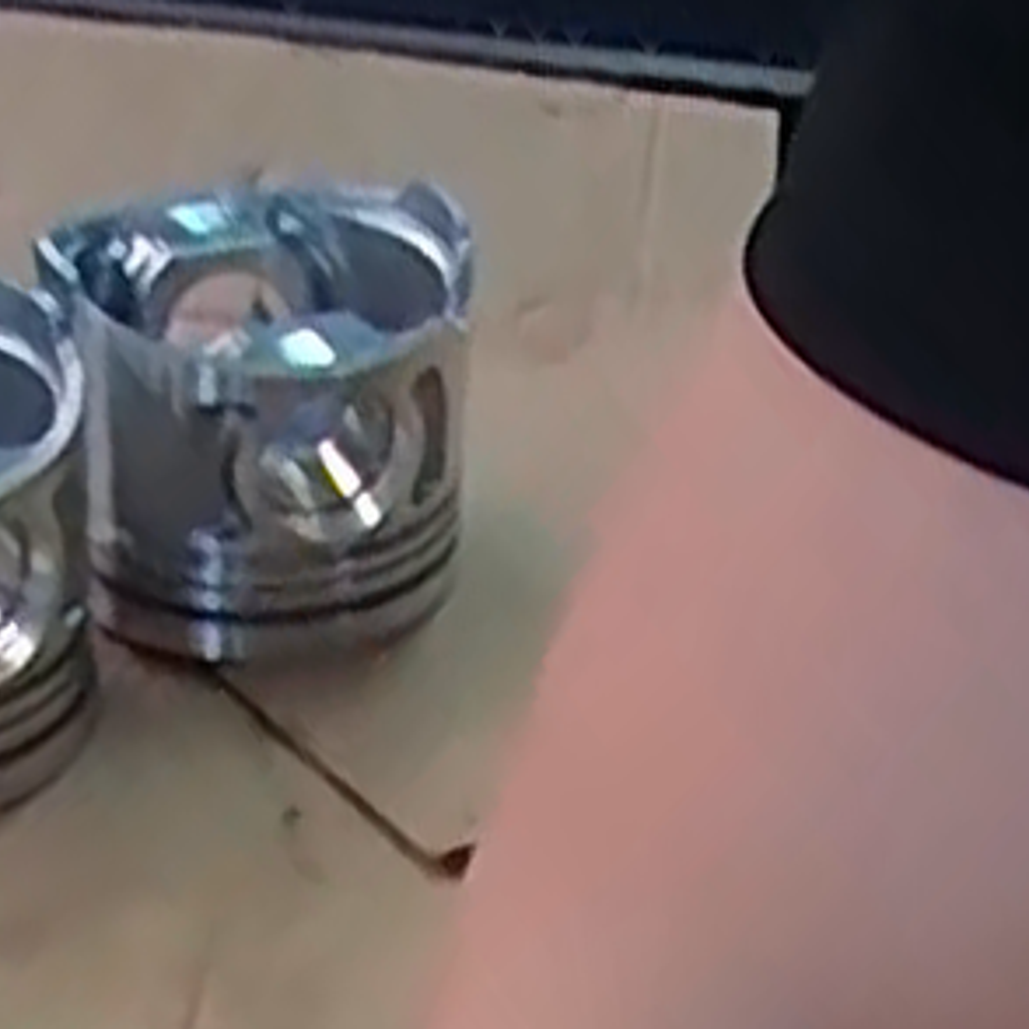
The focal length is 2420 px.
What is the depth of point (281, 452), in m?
0.609
